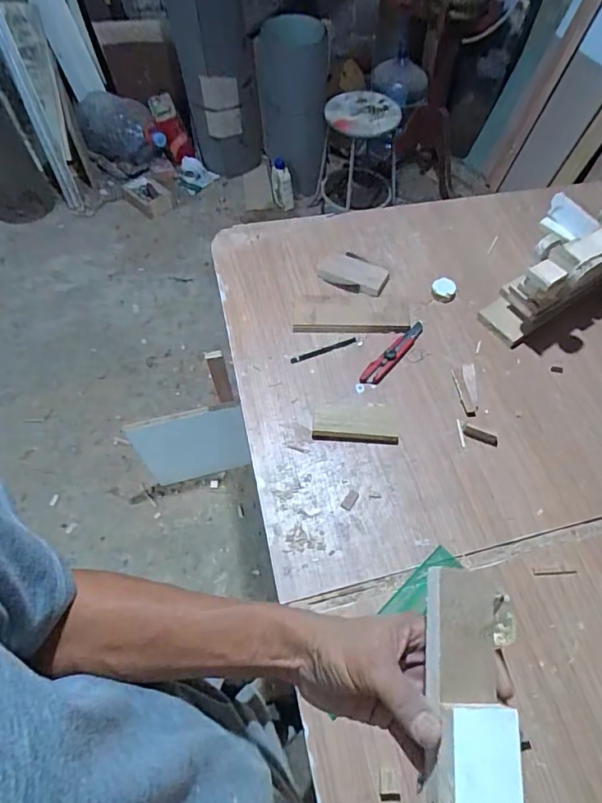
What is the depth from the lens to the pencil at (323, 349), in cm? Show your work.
Edge pixels: (289, 362), (357, 339)
Physical size across the line of sight: about 12.9 cm
Size in the image = sqrt((357 - 289)^2 + (362 - 339)^2) = 72 px
Focal length: about 480 px
Distance = focal length * physical size / size in the image = 480 * 12.9 / 72 = 86.0 cm
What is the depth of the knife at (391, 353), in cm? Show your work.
Edge pixels: (420, 322), (362, 384)
Physical size across the line of sight: about 15.5 cm
Size in the image = sqrt((420 - 362)^2 + (384 - 322)^2) = 85 px
Distance = focal length * physical size / size in the image = 480 * 15.5 / 85 = 87.5 cm
